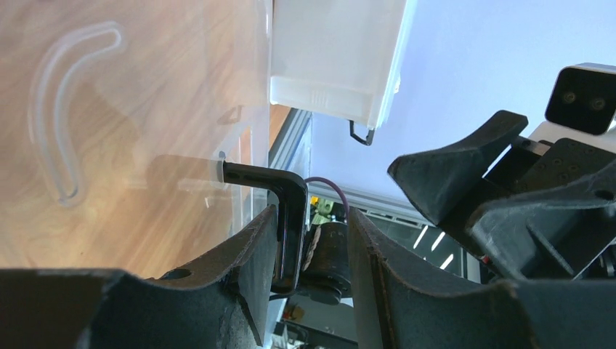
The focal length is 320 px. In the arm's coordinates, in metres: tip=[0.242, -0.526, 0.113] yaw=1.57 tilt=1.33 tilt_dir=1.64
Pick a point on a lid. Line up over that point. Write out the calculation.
Lid: at (134, 83)
Spot straight below the gripper: (127, 174)
Error right in the picture ≈ 0.028 m
Error up in the picture ≈ 0.038 m
Picture right, in the arm's axes = (cos(yaw), sin(yaw)) = (cos(1.57), sin(1.57)) = (0.001, 1.000)
Picture up, in the arm's axes = (-sin(yaw), cos(yaw)) = (-1.000, 0.001)
Move = error right × picture right + error up × picture up = 0.028 × (0.001, 1.000) + 0.038 × (-1.000, 0.001) = (-0.038, 0.028) m
Goal = tip + move = (0.242, -0.526) + (-0.038, 0.028) = (0.204, -0.498) m
Length of the move = √((-0.038)² + 0.028²) = 0.047 m
Lined up to begin with (within 0.02 m)? 0.047 ≥ 0.02, so no
